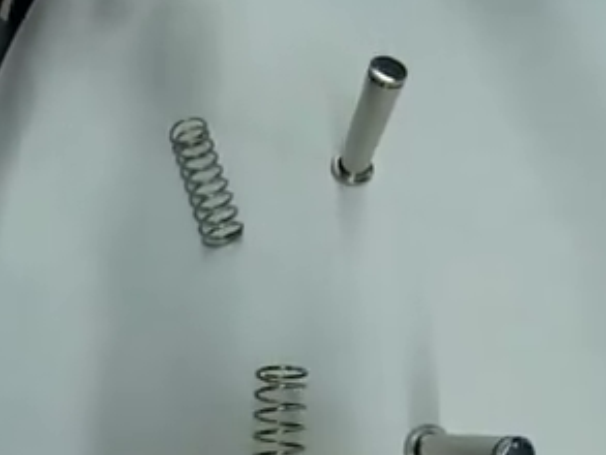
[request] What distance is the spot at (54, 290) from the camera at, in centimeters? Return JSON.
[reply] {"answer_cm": 14.3}
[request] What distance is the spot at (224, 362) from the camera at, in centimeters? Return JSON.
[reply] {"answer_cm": 13.8}
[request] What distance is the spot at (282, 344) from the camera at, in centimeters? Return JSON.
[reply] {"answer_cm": 14.3}
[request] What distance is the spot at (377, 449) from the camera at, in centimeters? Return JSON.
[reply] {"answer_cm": 13.0}
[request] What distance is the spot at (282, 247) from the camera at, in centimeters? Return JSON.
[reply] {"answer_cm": 15.8}
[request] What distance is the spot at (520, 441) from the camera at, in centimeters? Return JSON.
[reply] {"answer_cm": 8.3}
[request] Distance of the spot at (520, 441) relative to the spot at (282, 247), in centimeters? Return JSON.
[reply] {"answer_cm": 10.3}
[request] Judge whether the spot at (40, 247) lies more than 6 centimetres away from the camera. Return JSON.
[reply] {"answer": true}
